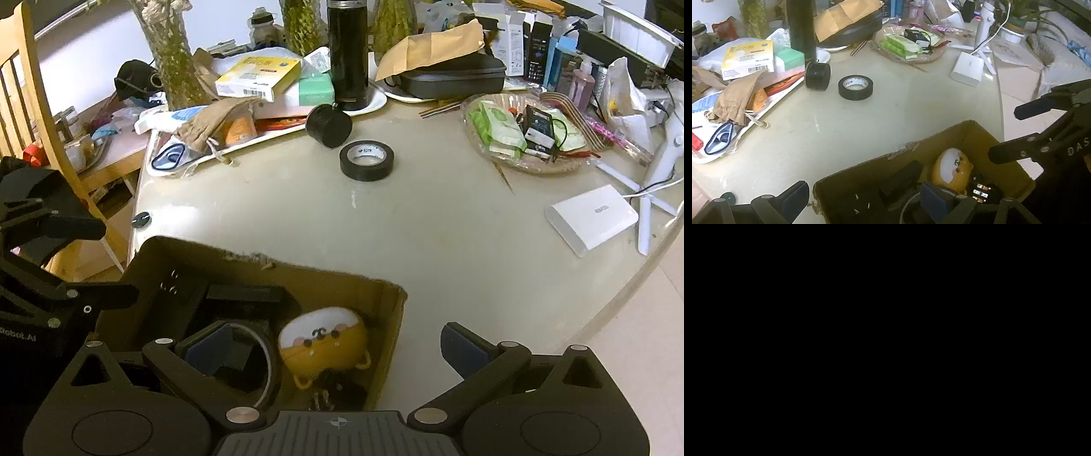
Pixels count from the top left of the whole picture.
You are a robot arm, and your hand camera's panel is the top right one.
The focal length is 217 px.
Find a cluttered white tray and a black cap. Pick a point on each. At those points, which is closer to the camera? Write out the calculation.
Cluttered white tray: pixel (706, 136), depth ≈ 28.5 cm
Black cap: pixel (818, 76), depth ≈ 41.4 cm
Comparison: 28.5 < 41.4
Closer: cluttered white tray
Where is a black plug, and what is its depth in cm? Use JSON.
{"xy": [981, 191], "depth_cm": 25.0}
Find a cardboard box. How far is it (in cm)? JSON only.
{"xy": [977, 130], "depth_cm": 27.6}
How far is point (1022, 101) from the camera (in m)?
1.198
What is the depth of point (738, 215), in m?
0.078
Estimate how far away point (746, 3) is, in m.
0.404
